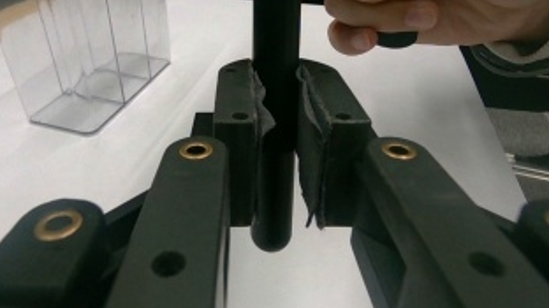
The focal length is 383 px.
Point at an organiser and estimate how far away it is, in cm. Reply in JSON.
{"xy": [83, 38], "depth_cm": 24.3}
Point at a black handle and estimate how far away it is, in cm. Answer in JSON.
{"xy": [275, 75], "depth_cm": 9.6}
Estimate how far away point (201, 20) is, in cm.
46.4
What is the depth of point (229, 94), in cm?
9.0
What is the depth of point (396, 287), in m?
0.067
